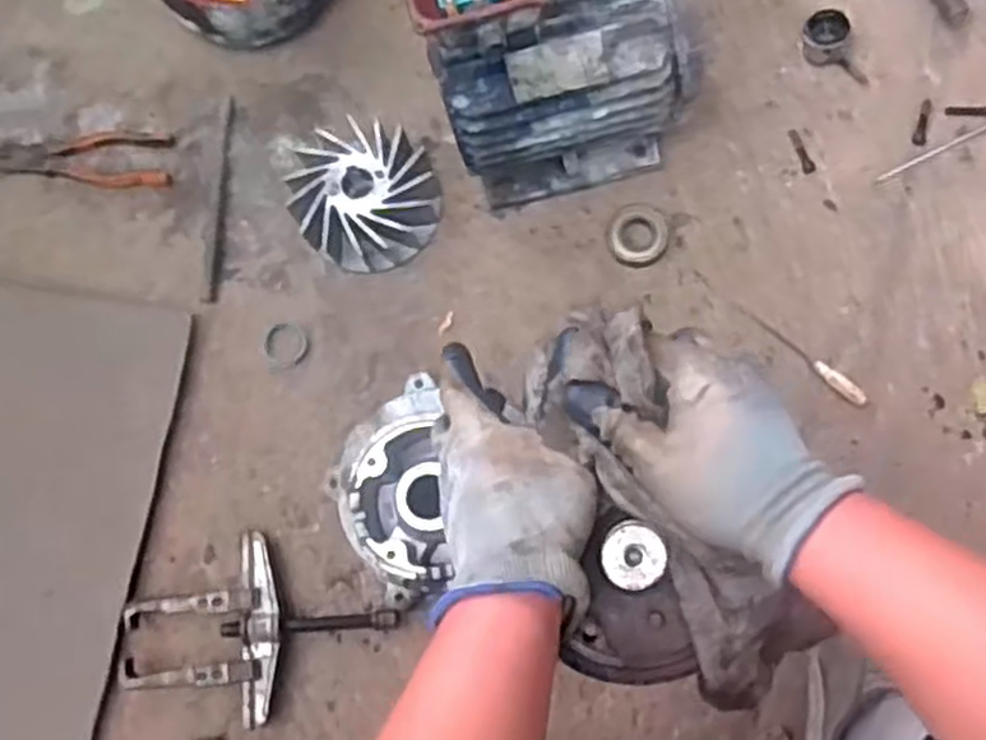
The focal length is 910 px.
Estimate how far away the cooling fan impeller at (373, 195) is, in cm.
86.0
